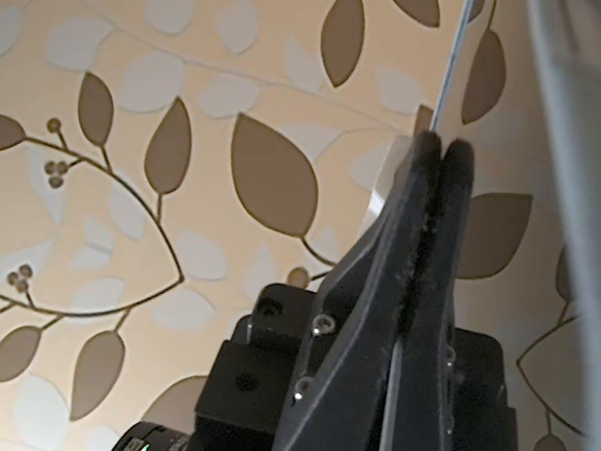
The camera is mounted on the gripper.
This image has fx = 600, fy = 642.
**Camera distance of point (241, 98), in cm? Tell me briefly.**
It's about 78.0 centimeters away.

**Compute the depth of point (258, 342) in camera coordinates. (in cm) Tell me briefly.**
It's about 19.9 centimeters away.

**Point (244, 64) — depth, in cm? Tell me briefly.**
The camera is 78.7 centimeters from point (244, 64).

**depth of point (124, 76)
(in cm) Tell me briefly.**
The depth is 81.0 centimeters.

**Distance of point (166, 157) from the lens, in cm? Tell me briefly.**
About 78.4 centimeters from the camera.

